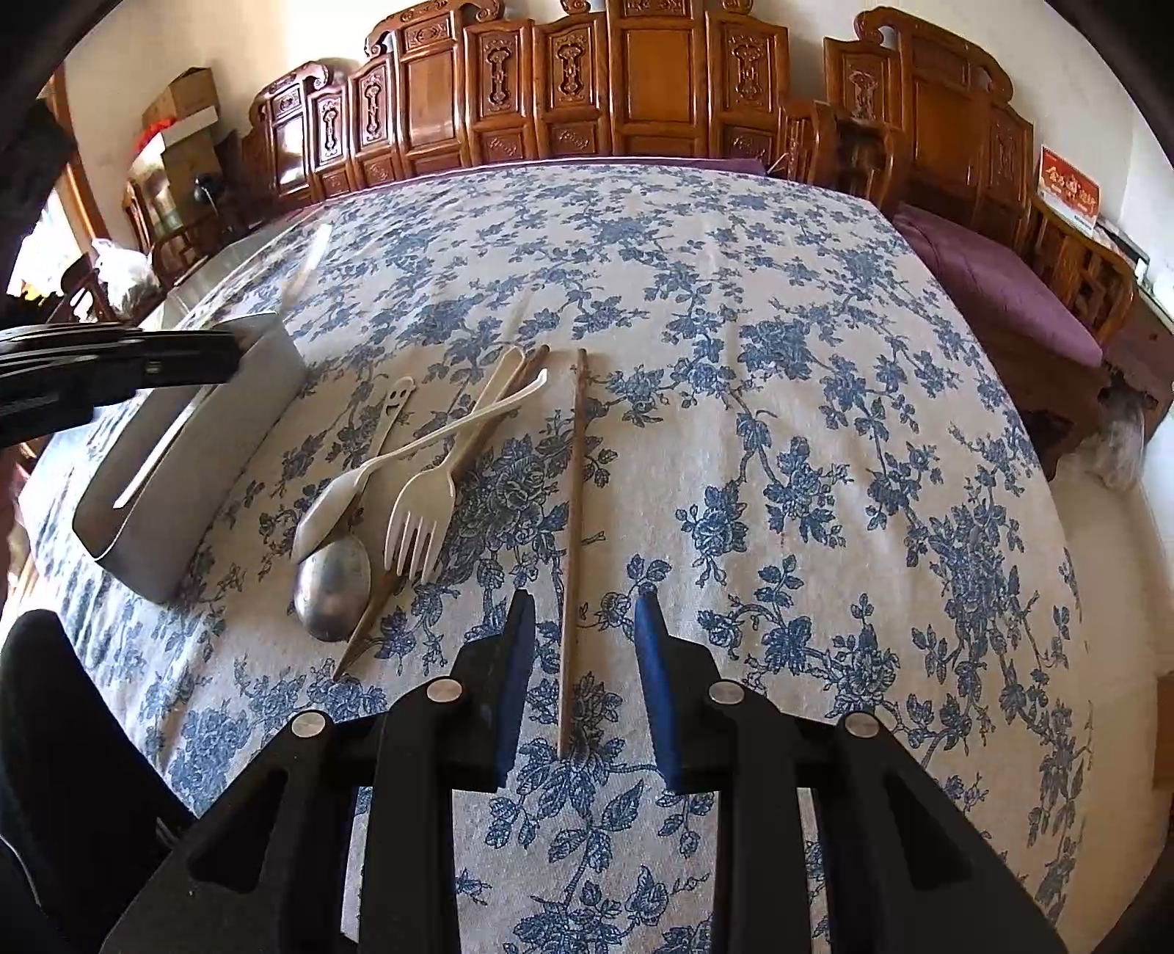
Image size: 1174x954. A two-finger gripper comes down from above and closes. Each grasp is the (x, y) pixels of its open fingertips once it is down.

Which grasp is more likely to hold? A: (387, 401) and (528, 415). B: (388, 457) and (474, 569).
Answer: B

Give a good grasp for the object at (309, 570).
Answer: [[401, 460], [467, 553]]

